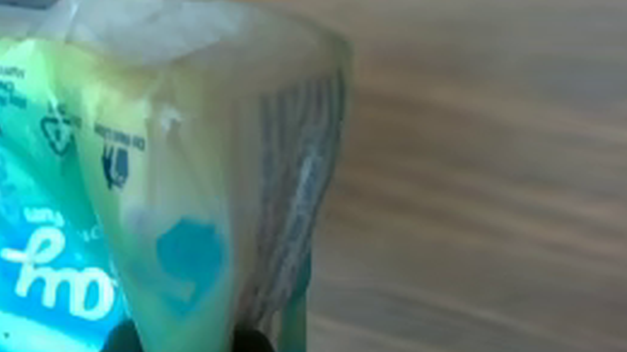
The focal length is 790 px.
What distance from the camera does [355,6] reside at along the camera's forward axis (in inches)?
9.86

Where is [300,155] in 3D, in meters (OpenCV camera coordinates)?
(-0.002, -0.003, 0.096)

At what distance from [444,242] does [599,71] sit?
69mm

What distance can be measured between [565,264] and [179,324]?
192 mm

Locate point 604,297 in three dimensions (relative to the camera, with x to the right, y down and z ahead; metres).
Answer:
(0.085, 0.035, 0.250)

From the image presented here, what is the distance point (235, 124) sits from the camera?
0.08 meters

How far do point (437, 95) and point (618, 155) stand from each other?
5.4 cm

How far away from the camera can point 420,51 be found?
24.9 centimetres

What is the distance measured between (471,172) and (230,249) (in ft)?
0.59

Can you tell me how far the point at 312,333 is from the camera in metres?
0.27

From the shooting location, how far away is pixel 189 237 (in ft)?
0.26

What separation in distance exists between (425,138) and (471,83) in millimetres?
22

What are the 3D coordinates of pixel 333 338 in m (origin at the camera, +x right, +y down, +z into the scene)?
(0.006, 0.052, 0.265)

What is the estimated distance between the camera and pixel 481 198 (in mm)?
252

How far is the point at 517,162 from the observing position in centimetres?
24.9

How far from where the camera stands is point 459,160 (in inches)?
9.91

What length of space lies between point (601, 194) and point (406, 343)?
75 mm

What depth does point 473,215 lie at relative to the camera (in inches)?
9.96
